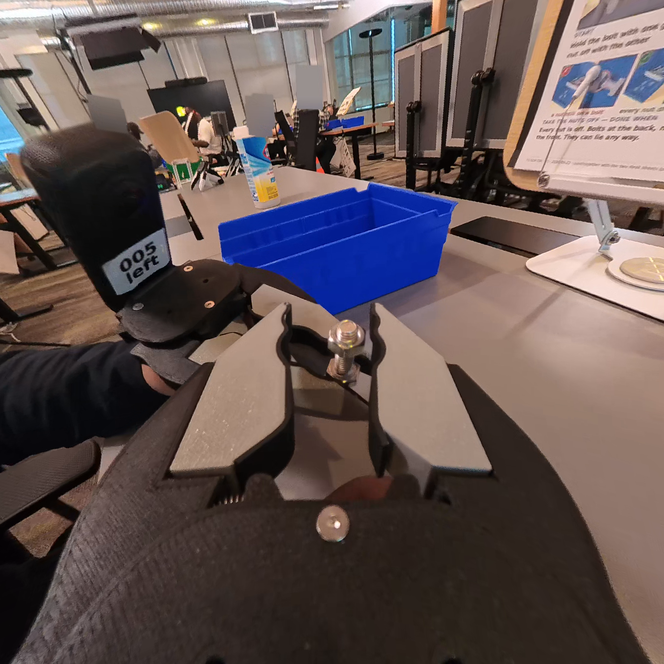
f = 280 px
Operator: Range to the spot at (454, 501)? Reply in plain English.
Robot: Depth: 5.7 cm.
Operator: From this vantage point, how far off is the spot at (645, 307)? Reply in plain English.
Robot: I'd say 29.7 cm.
Operator: depth check: the spot at (70, 435) beyond the spot at (54, 88)? Yes or no?
Robot: No
Operator: What's the camera's distance to the spot at (598, 282)? Reply in plain English.
Robot: It's about 34.4 cm away.
